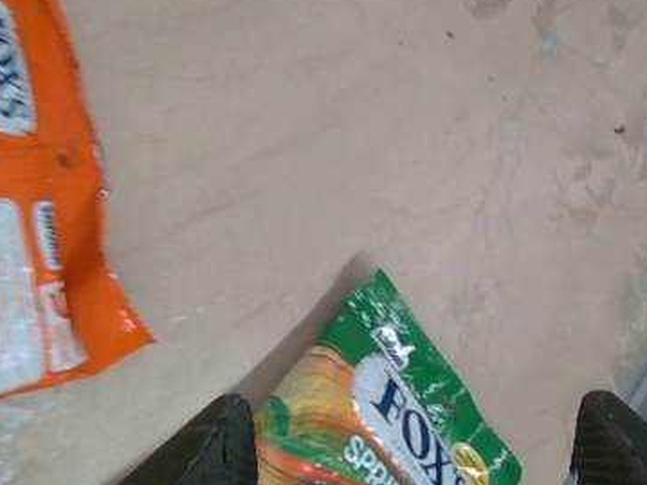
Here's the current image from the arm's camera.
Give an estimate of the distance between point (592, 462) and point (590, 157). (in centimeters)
34.7 centimeters
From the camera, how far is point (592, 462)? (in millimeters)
86 millimeters
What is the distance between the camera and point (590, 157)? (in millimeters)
401 millimeters
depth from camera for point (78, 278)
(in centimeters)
23.6 centimeters
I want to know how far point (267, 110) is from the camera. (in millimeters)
291 millimeters
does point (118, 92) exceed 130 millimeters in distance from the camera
Yep
